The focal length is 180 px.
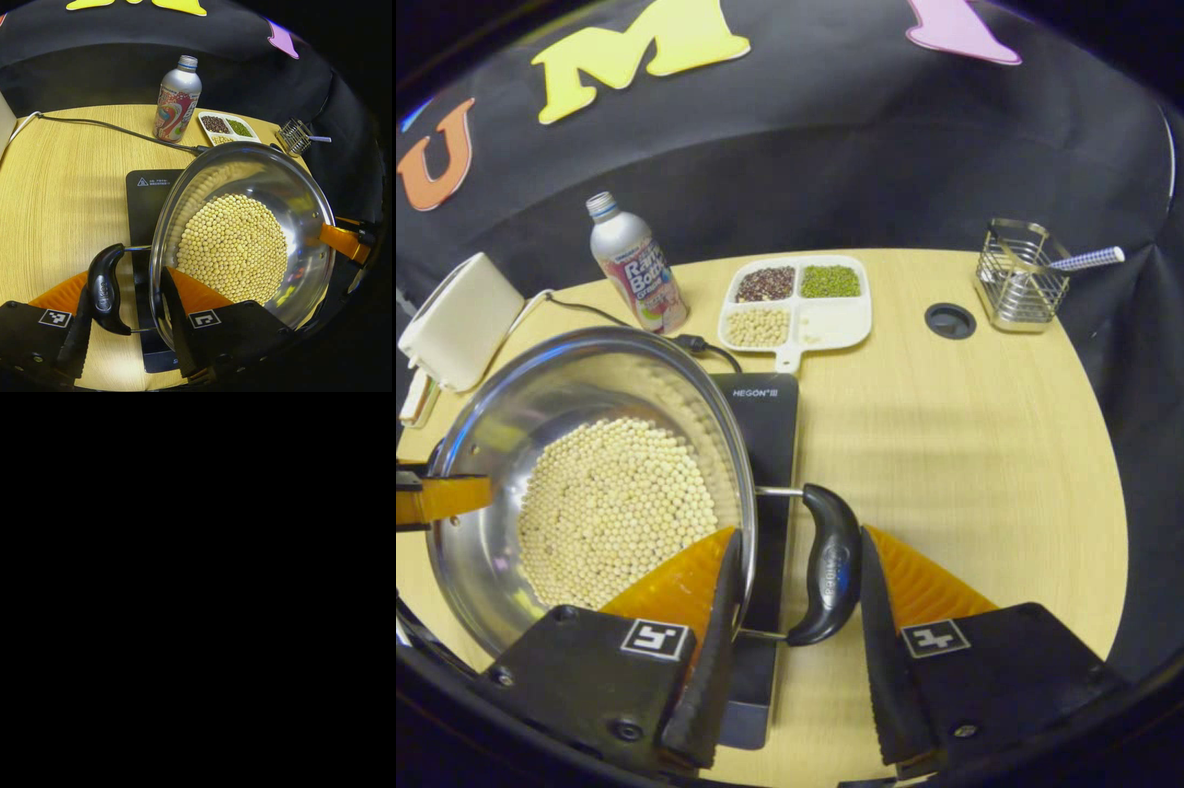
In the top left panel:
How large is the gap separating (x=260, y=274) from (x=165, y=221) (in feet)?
0.551

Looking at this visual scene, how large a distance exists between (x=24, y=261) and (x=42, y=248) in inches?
1.55

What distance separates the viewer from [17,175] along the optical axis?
6.67 inches

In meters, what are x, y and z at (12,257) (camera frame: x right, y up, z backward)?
(-0.240, -0.102, -0.122)

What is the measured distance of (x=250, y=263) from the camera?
7.95 inches

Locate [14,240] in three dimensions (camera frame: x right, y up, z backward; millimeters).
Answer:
(-243, -76, -134)

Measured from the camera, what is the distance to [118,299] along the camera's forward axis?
89 mm

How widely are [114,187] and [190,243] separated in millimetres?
142

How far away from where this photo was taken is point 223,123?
369 mm

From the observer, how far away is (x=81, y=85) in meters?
0.278

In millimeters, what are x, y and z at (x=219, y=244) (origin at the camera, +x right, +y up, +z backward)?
(30, -63, -197)

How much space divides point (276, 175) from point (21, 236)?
14.64 inches

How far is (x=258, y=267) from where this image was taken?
0.672 feet

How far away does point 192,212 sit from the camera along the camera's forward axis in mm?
201

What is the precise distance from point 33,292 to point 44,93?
503mm

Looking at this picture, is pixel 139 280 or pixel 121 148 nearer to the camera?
pixel 139 280

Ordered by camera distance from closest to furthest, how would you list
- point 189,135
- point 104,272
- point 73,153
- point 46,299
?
point 46,299 < point 104,272 < point 73,153 < point 189,135

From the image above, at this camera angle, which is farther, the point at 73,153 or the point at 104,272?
the point at 73,153

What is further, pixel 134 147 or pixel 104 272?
pixel 134 147

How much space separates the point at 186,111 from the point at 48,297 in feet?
0.963

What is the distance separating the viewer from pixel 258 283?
7.69 inches

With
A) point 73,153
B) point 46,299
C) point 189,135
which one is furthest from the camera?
point 189,135

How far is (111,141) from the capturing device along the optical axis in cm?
26.4
